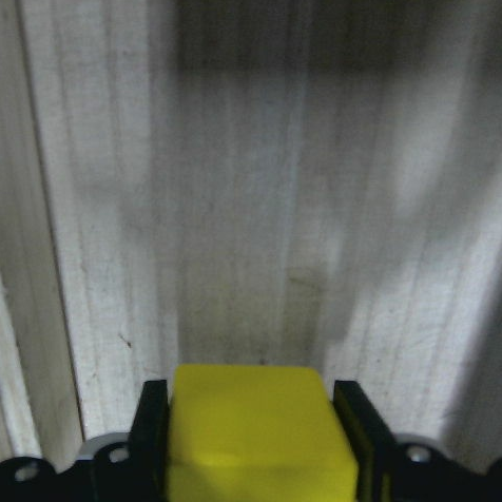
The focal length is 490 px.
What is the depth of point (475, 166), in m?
0.150
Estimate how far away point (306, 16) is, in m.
0.130
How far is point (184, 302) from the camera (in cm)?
17.1
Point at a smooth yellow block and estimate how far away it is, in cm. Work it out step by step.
Pixel: (257, 436)
Edge pixels: (169, 433), (343, 433)
Span in pixels = 343 - 169 = 174 px
True span ≈ 4.4 cm
Distance = focal length × true span / span in pixels = 490 × 4.4 / 174 = 12.4 cm
